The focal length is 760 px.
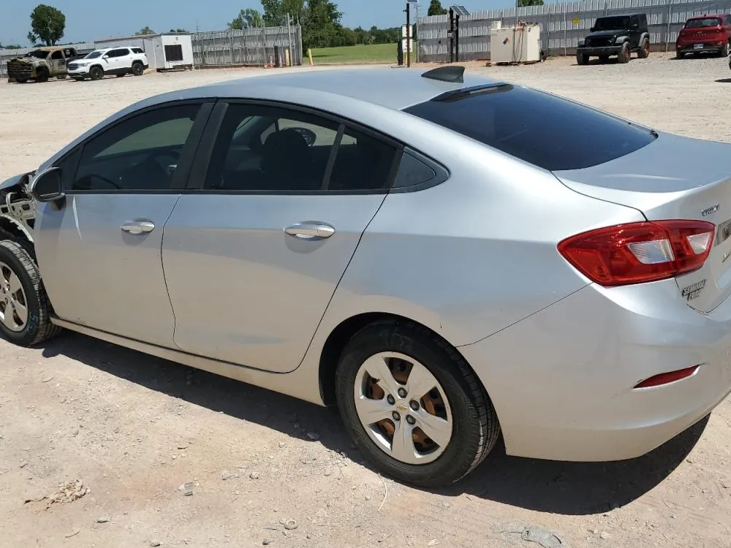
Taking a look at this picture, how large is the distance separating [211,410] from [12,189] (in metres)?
2.43

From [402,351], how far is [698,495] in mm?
1358

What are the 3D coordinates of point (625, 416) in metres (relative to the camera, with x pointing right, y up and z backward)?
(0.93, -0.51, -2.72)

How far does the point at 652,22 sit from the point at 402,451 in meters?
39.5

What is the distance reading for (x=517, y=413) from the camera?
2.87 meters

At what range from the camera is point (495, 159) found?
9.62ft

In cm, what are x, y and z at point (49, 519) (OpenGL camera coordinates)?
(-135, -105, -321)

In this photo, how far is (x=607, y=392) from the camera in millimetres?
2691

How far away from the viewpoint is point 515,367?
280 centimetres

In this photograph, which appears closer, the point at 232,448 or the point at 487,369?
the point at 487,369

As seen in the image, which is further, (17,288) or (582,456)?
(17,288)

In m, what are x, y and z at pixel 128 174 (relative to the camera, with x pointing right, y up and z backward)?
(-1.30, 0.54, -4.15)

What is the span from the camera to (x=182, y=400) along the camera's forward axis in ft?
13.9

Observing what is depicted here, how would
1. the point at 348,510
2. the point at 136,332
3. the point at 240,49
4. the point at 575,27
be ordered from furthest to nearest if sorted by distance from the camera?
the point at 240,49, the point at 575,27, the point at 136,332, the point at 348,510

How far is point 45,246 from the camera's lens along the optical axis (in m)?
4.51

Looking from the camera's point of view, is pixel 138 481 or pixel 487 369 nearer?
pixel 487 369

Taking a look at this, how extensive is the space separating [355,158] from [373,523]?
1512 millimetres

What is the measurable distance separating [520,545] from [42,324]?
338cm

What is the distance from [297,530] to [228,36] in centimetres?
5160

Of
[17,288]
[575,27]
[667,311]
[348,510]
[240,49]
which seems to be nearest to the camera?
[667,311]

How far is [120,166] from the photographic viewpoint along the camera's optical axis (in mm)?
4250

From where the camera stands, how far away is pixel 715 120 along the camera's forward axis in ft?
42.6

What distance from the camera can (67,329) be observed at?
4963 millimetres
